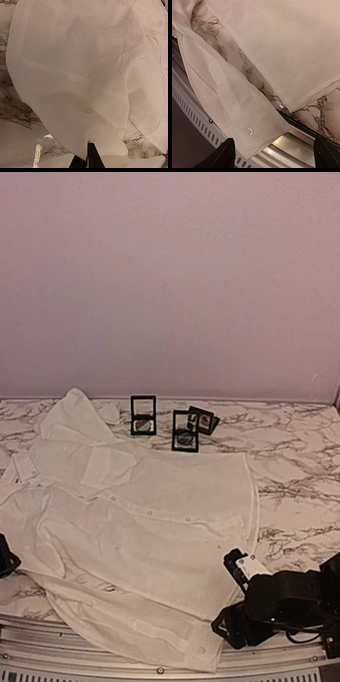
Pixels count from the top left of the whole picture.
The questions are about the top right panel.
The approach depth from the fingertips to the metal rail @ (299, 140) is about 3.5 cm.
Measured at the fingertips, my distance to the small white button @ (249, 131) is 7.3 cm.
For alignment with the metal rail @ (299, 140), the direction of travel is right.
